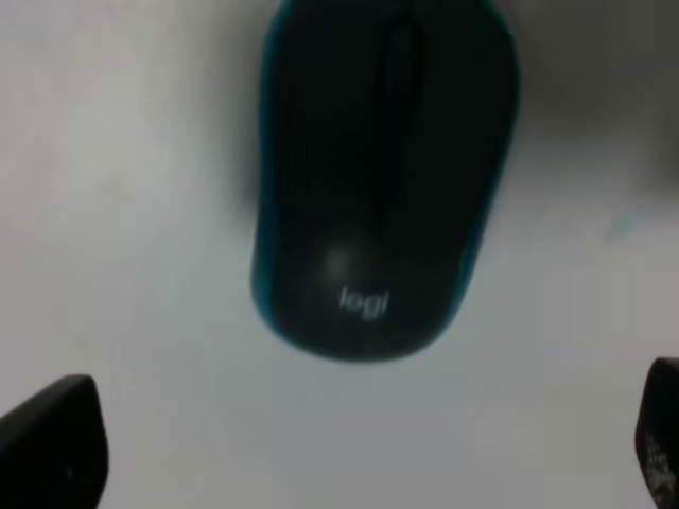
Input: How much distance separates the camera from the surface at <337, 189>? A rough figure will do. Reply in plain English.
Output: The depth is 146 millimetres.
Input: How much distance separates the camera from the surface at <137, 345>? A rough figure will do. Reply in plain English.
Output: The depth is 206 millimetres.
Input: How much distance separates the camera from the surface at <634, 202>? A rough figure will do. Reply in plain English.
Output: The depth is 183 millimetres.
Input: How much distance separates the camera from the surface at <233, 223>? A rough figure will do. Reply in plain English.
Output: The depth is 186 millimetres.
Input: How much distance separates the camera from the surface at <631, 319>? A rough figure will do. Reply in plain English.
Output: The depth is 201 millimetres.
